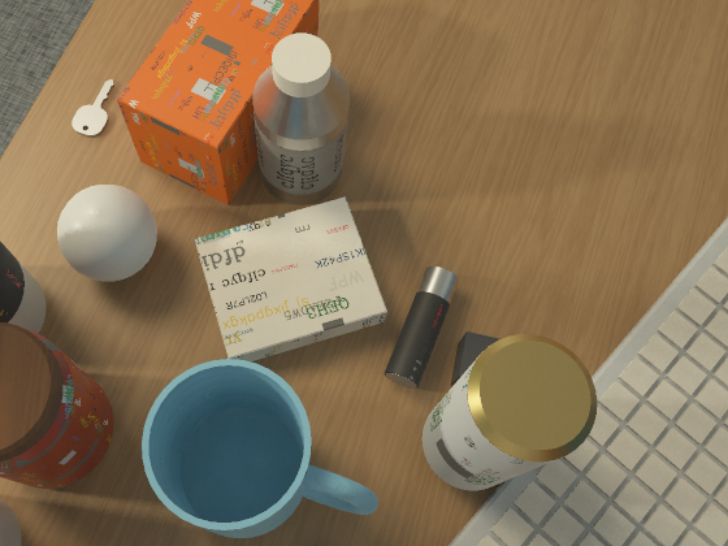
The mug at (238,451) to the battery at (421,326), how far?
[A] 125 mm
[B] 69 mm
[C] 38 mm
A
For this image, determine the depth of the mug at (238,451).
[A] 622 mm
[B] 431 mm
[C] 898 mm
B
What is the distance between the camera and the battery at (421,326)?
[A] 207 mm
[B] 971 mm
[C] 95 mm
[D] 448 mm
D
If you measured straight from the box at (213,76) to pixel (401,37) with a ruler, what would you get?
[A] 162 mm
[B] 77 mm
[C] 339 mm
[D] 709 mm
A
